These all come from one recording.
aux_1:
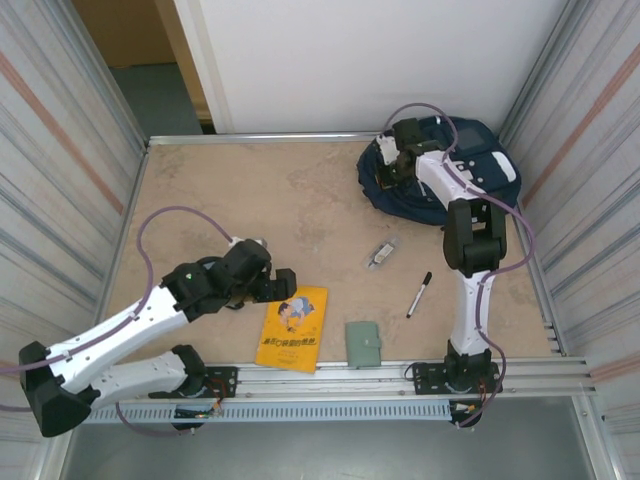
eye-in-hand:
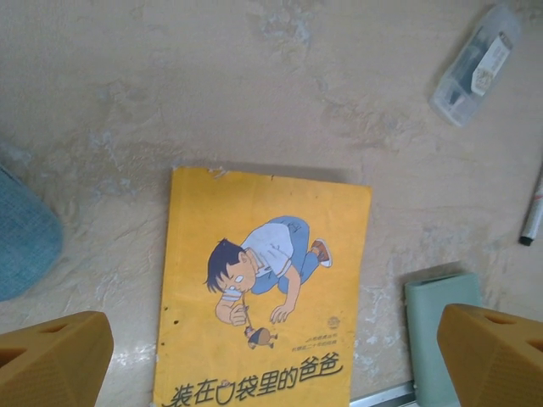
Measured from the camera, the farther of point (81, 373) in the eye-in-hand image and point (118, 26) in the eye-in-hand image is point (118, 26) in the eye-in-hand image.
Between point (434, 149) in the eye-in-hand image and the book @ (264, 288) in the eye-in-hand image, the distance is 20 centimeters.
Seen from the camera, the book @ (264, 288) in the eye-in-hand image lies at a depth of 23 centimeters.
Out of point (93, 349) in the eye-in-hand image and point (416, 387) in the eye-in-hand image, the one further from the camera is point (416, 387) in the eye-in-hand image.
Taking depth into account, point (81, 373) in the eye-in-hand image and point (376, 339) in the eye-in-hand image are 25 centimeters apart.
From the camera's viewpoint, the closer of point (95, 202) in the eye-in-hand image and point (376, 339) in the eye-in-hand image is point (95, 202) in the eye-in-hand image.
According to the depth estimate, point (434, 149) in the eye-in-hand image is 30 centimeters from the camera.
